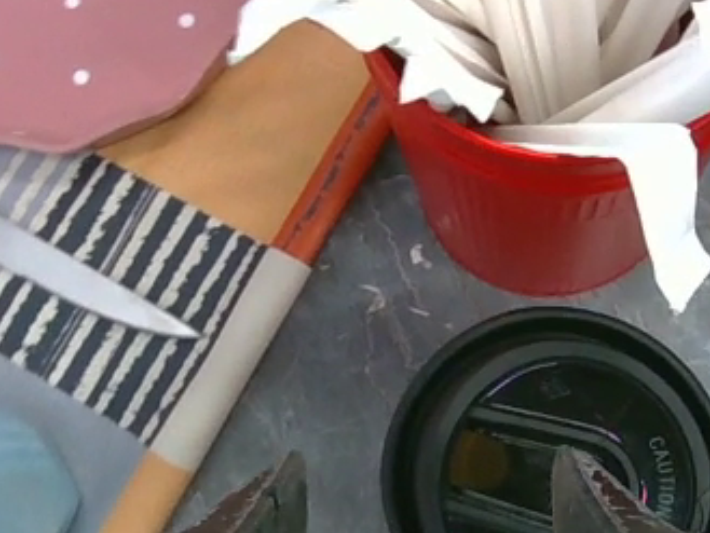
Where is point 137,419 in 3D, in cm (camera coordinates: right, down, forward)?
(-8.7, 6.2, 34.5)

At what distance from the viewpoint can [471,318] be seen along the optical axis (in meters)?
0.33

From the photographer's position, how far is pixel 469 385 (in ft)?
0.65

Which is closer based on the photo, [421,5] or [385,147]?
[421,5]

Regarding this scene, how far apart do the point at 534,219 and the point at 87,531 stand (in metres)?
0.22

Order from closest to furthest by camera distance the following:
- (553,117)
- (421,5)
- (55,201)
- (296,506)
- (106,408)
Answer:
(296,506) → (421,5) → (553,117) → (106,408) → (55,201)

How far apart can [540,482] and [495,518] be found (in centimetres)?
1.5

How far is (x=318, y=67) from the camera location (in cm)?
36.5

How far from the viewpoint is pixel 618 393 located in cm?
19.7

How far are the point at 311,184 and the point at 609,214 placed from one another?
0.489ft

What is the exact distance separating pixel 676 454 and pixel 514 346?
0.05 m

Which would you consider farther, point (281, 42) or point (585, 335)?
point (281, 42)

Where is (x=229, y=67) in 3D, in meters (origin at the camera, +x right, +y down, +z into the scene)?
(-0.051, -0.081, 0.371)

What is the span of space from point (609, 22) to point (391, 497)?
0.14 metres

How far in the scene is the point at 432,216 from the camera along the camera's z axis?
30.7 cm

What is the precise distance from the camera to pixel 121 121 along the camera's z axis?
0.36 meters

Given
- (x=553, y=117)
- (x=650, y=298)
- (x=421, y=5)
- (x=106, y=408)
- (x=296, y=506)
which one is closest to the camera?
(x=296, y=506)

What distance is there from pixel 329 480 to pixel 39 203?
0.17 metres

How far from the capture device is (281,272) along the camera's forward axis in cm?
33.8

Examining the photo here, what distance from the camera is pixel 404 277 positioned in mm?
342

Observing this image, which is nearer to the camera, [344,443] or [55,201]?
[344,443]

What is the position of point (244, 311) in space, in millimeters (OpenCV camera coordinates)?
(-43, 19, 339)

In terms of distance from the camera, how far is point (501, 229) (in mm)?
247
